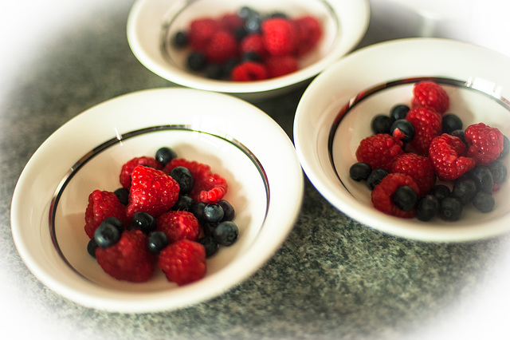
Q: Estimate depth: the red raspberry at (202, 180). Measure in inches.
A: Looks like 13 inches.
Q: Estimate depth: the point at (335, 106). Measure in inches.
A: Looks like 13 inches.
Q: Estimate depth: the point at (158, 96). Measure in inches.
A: Looks like 14 inches.
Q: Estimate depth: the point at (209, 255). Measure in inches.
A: Looks like 12 inches.
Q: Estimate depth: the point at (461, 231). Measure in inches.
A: Looks like 11 inches.
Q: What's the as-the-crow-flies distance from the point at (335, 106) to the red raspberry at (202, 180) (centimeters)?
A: The distance is about 8 centimeters.
